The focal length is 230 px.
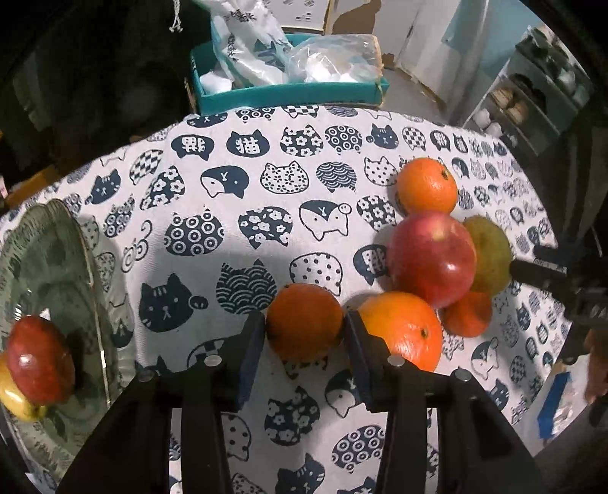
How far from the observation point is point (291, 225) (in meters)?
0.175

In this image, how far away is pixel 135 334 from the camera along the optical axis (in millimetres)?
116

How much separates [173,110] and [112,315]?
1.831 ft

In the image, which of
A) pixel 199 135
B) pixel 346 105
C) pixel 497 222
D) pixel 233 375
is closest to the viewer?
pixel 233 375

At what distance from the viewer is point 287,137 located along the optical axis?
203 millimetres

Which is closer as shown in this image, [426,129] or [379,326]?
[379,326]

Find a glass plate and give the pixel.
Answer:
(45, 236)

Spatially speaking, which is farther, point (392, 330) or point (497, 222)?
point (497, 222)

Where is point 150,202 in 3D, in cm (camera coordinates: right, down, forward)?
(-11.0, -3.9, 14.1)

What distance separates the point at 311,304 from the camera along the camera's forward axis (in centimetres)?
11.3

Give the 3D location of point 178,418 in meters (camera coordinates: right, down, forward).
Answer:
(-0.069, 0.090, 0.093)

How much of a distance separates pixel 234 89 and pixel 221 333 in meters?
0.403

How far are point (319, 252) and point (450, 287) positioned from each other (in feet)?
0.318

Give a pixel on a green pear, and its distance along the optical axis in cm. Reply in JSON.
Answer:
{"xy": [492, 254], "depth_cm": 14.8}

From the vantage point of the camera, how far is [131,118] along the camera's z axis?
1.258 feet

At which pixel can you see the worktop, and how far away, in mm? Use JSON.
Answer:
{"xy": [227, 236], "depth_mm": 153}

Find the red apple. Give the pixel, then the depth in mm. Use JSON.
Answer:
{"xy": [433, 258], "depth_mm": 130}

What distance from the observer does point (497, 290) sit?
0.153 metres

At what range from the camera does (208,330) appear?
12.6cm

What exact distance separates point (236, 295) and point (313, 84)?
1.103 ft

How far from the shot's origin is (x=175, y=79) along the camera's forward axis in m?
0.321
